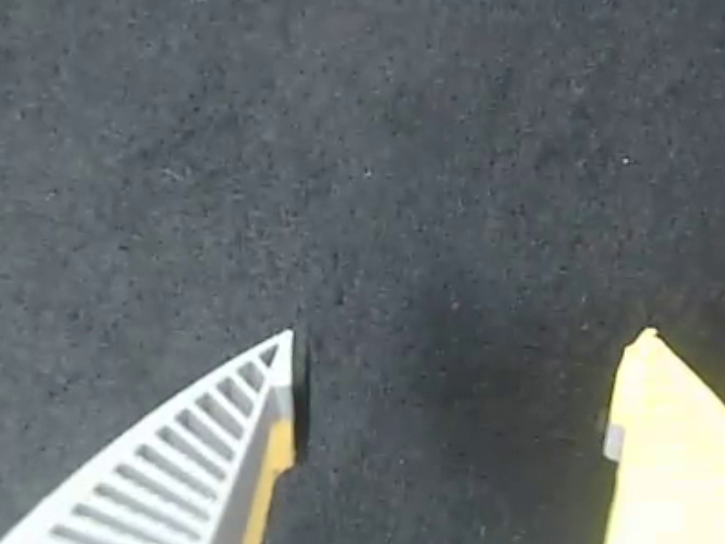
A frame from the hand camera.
What's the 3D distance the spot at 521,523 to the spot at 63,517? Approximately 9.3 centimeters.
Find the depth of the spot at 17,154. Approximately 15.8 centimeters.
Let me know the depth of the spot at 114,292. Approximately 15.9 centimeters.
